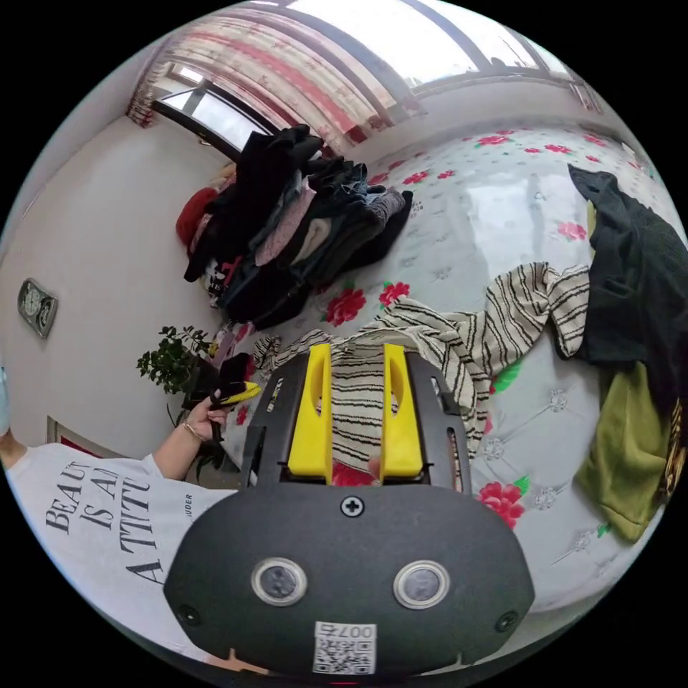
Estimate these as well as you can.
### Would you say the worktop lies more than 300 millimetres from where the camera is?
I can't tell, because I don't see any worktop.

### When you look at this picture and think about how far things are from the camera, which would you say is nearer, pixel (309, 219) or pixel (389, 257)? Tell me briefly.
Going with pixel (309, 219).

